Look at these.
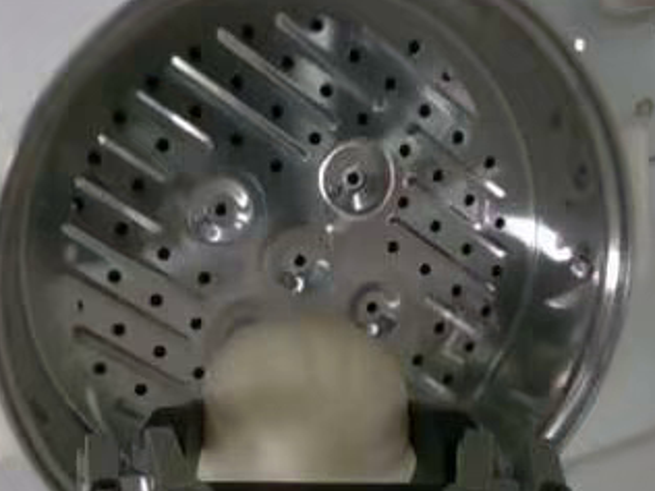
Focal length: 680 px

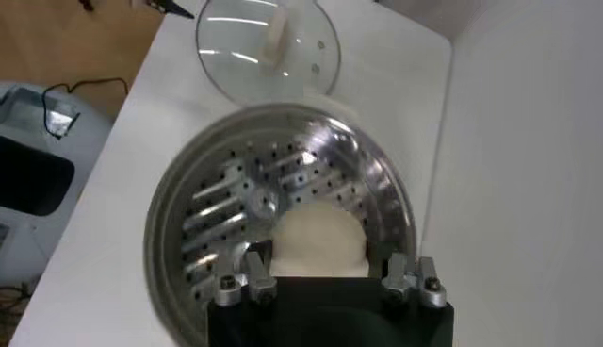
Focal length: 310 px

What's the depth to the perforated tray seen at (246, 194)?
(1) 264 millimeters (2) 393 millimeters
2
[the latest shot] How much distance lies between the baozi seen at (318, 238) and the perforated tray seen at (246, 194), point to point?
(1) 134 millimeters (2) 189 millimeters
2
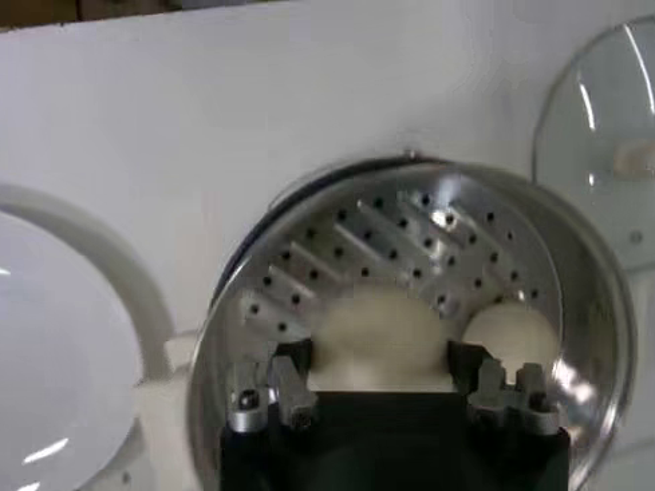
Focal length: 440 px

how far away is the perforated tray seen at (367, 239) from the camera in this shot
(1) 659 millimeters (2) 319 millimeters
2
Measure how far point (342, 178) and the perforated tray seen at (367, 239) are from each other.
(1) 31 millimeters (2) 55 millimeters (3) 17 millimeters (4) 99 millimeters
2
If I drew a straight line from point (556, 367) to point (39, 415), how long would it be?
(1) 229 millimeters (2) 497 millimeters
2
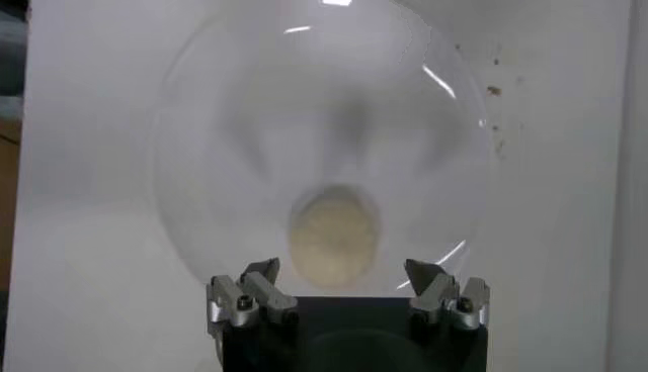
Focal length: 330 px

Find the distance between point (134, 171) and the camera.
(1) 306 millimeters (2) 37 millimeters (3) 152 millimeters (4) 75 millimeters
1
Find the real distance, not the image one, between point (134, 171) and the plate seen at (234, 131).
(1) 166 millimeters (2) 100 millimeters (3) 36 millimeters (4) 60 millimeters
2
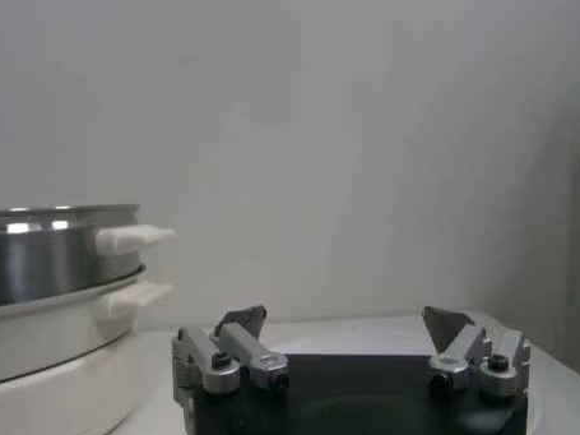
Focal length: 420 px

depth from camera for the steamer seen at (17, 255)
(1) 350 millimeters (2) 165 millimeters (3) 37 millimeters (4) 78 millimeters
1
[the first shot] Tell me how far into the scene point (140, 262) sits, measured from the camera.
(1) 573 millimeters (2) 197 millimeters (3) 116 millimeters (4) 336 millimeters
4
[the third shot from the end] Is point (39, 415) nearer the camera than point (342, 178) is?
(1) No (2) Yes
1
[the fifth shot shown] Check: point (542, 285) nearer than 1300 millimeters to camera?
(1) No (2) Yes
2
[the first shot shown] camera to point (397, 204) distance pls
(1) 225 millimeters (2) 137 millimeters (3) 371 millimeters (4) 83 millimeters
3
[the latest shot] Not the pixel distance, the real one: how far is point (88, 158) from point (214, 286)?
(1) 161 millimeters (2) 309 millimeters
2
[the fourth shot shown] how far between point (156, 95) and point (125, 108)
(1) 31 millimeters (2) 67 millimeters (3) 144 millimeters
1
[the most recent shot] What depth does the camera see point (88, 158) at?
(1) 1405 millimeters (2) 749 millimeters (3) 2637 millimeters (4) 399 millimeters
2
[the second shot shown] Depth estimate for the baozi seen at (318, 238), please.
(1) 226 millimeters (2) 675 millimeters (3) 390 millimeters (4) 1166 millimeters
1
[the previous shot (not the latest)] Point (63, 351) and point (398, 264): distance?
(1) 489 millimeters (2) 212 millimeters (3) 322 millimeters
3
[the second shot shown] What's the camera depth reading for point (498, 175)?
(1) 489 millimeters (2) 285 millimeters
1
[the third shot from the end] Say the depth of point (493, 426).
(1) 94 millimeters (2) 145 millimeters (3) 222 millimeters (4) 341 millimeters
2
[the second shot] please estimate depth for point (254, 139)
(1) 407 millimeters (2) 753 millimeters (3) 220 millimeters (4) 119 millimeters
1
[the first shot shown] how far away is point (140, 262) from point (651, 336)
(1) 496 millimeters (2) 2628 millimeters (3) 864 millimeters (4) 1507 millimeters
1
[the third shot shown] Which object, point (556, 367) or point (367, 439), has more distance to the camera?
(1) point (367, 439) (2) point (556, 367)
2
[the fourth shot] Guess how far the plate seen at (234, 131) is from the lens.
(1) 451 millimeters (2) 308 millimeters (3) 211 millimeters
2
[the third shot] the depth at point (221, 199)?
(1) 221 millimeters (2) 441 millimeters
2
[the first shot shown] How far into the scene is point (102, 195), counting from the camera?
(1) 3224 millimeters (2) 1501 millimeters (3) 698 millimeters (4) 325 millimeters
4
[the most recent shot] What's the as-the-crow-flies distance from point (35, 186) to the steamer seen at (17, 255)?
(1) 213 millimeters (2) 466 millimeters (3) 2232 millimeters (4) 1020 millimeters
2
